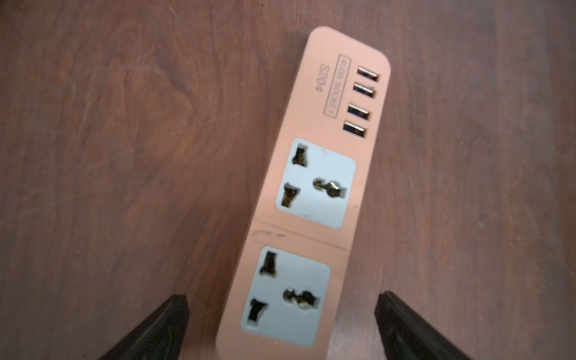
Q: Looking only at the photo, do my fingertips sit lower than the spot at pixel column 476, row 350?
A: no
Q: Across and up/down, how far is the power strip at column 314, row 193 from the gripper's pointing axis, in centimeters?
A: 1.4 right and 4.1 up
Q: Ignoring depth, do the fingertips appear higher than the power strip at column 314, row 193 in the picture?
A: no
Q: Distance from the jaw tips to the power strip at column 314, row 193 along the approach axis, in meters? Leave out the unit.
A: 0.022
